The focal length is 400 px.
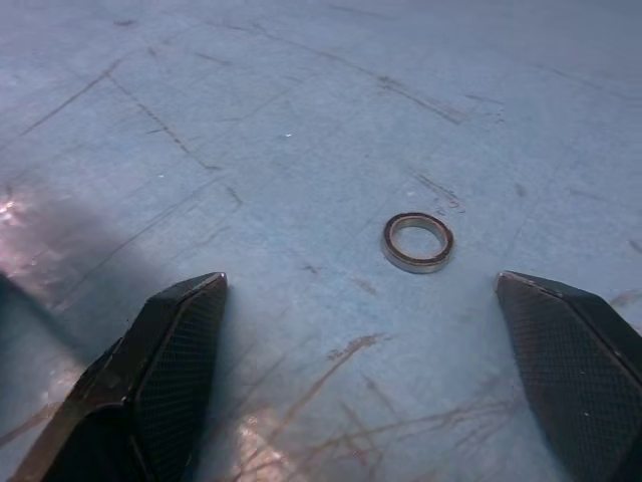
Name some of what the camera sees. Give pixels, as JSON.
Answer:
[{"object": "tiny thin ring", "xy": [418, 242]}]

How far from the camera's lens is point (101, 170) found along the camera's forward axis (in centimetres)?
13.8

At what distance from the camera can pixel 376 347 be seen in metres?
0.098

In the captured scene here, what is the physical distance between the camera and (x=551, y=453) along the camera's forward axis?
0.083 metres

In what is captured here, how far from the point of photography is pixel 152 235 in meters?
0.120

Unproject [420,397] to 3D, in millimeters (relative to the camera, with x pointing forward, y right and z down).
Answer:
(90, 24, 36)

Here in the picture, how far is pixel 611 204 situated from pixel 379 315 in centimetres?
9.1

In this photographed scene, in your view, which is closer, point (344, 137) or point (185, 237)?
point (185, 237)

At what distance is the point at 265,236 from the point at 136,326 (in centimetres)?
5.5

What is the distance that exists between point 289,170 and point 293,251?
1.42 inches

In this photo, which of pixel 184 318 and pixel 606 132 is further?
pixel 606 132

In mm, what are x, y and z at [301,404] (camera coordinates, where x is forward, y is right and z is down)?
(89, -3, 37)

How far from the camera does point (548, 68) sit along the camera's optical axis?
18.5 cm

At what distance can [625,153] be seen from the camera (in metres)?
0.147

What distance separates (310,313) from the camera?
0.340 ft

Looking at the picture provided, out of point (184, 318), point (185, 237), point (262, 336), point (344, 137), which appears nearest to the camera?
point (184, 318)

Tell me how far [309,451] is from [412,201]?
0.267 feet

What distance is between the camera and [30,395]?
0.090m
